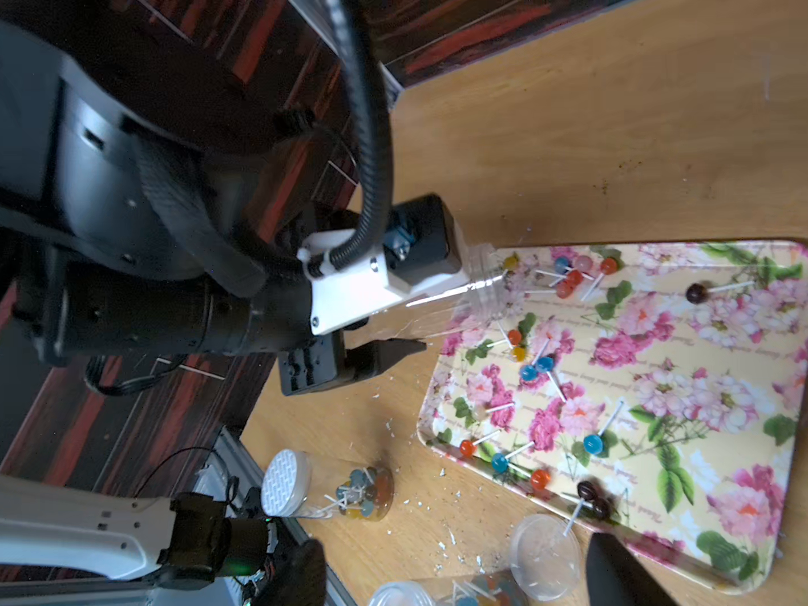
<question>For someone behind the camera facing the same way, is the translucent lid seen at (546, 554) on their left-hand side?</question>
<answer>no</answer>
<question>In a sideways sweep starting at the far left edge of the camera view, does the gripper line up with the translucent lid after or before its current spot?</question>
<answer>after</answer>
